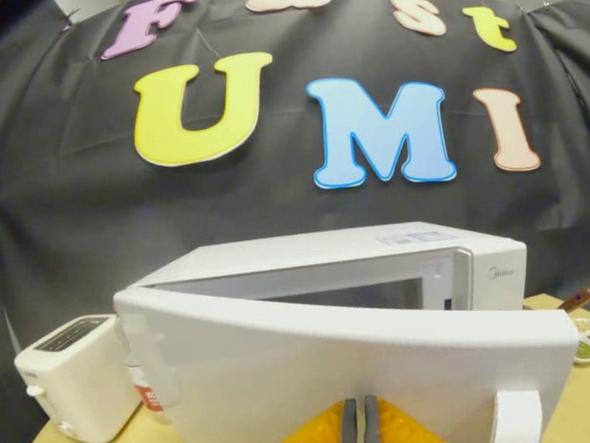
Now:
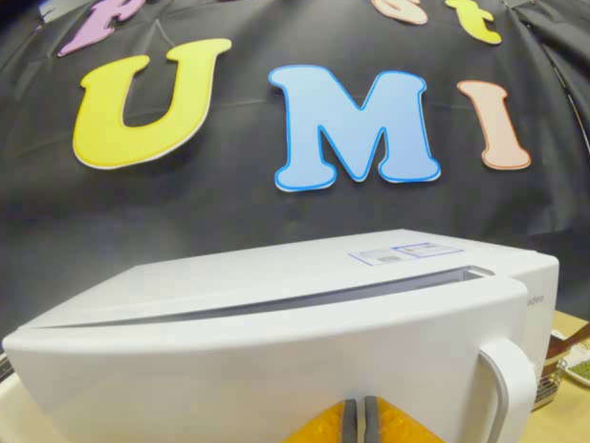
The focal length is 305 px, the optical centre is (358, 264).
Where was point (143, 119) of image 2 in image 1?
[200, 123]
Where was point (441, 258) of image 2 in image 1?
[440, 242]
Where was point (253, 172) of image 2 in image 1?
[296, 172]
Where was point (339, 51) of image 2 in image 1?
[367, 63]
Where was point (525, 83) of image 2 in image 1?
[538, 89]
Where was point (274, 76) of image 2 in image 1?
[311, 88]
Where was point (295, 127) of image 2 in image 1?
[330, 133]
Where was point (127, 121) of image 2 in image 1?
[185, 125]
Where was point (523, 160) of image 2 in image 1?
[533, 162]
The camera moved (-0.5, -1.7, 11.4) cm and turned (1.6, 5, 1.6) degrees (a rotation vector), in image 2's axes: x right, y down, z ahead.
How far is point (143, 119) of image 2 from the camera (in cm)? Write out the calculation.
Same point in image 1: (200, 123)
Lens distortion: too large to triangulate
Depth by eye ~ 41.0 cm
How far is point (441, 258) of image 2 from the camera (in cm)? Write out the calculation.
Same point in image 1: (440, 242)
Lens distortion: small
With the camera's turn undone = (440, 242) rotated by (-1.6, -5, -1.6) degrees = (411, 249)
Shift in x = 411 - 441 = -30 px
Pixels from centre = 411 - 358 = 53 px
Depth = (focal length * move right - pixels from centre * move ahead) / shift = (305 * (-0.5) - 53 * 11.4) / (-30) = (-152.5 - 604.2) / (-30) = -756.7 / (-30) = 25.2 cm
